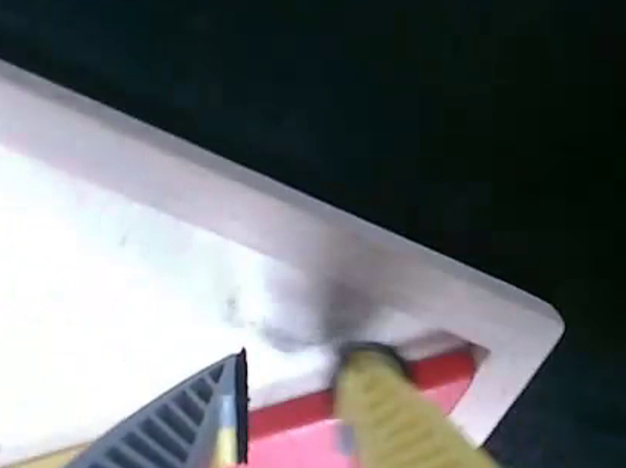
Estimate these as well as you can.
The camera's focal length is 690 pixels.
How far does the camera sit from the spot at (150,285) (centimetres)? 12.1 centimetres
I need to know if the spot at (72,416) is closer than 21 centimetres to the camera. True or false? true
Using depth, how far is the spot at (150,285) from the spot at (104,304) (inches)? 0.4 inches
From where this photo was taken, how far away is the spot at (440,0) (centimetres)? 10.6 centimetres
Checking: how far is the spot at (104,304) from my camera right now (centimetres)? 12.2 centimetres
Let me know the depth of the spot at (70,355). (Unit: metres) 0.126 metres
